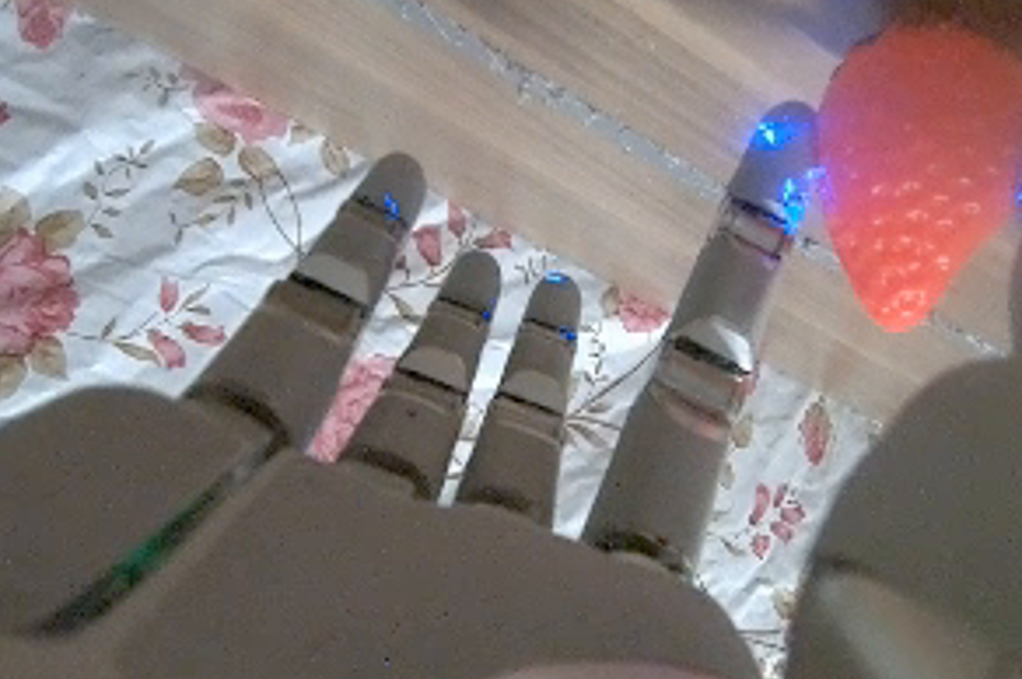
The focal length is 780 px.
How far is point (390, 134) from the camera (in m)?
0.399
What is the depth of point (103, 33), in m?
0.429
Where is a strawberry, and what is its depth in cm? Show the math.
Location: (936, 99)
Endpoints: (821, 126), (1002, 216)
Span in the image = sqrt((1002 - 821)**2 + (216 - 126)**2) = 202 px
Physical span ~ 3.2 cm
Depth = focal length * physical span / span in the image = 780 * 3.2 / 202 = 12.4 cm
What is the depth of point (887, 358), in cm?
41.9
